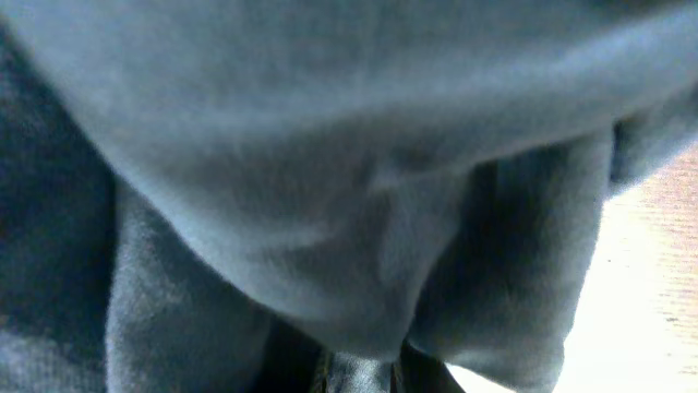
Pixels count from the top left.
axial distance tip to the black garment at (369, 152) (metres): 0.007
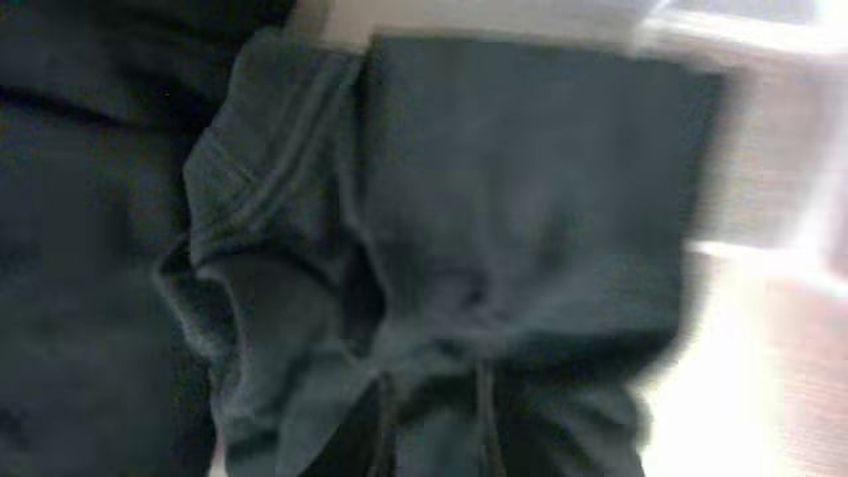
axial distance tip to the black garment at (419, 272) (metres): 0.047
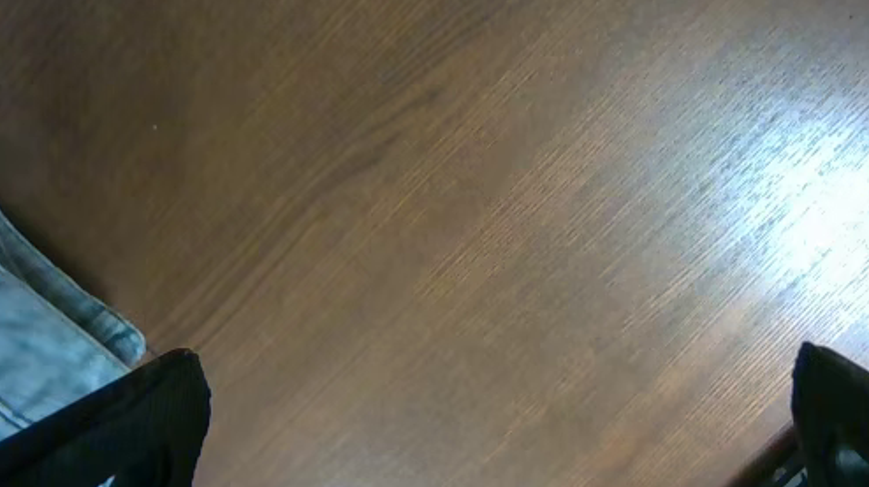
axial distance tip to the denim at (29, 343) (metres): 0.192
